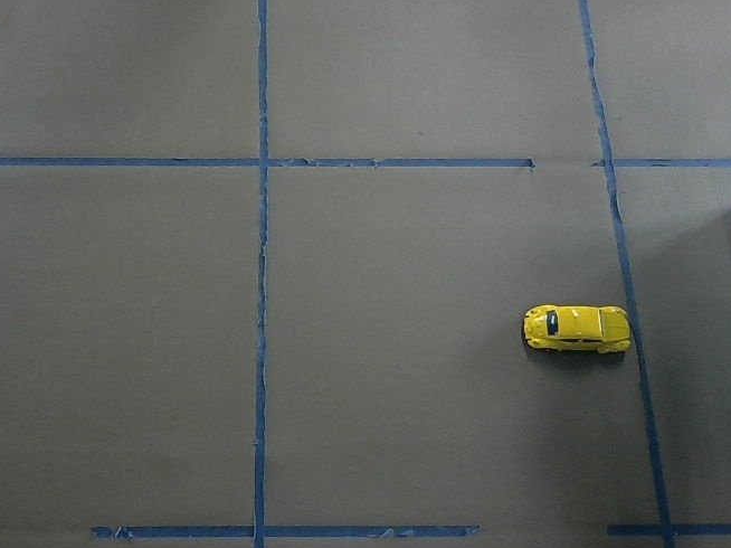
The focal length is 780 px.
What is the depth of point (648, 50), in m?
0.953
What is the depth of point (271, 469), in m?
0.776
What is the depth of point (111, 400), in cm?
80.0
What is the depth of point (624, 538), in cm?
75.7
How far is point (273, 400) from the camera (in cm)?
80.0
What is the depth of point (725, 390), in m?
0.810
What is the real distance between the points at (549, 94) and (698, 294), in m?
0.283
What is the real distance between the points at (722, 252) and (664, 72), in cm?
23.3
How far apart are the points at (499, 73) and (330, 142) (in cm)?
22.7
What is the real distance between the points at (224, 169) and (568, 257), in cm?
39.5
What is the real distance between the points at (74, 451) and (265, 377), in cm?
20.6
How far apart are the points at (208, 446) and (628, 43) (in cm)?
69.6
